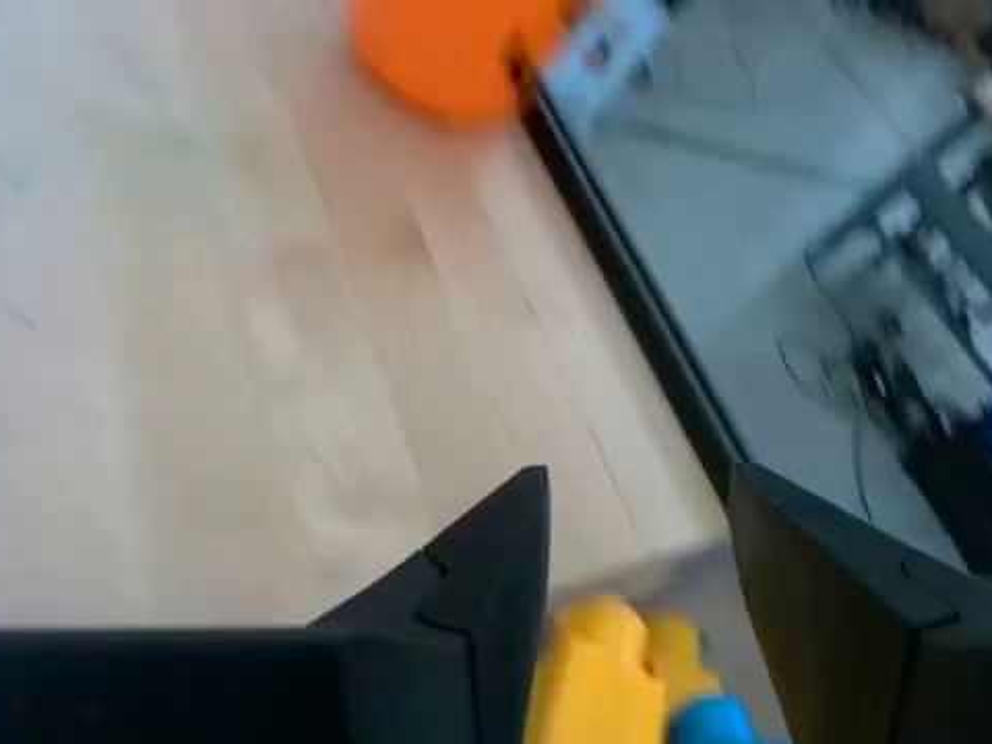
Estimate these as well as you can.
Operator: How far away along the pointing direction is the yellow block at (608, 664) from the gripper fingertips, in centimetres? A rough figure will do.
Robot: Depth-wise, along the approach, the yellow block at (608, 664) lies in front of the fingers by 4 cm.
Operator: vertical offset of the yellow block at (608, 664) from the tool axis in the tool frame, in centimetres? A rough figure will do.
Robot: The up/down move of the end effector in its own frame that lines it up with the yellow block at (608, 664) is 8 cm down.
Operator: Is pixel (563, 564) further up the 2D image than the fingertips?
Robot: No.
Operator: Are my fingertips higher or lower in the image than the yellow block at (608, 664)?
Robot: In the image, the fingertips appear higher than the yellow block at (608, 664).
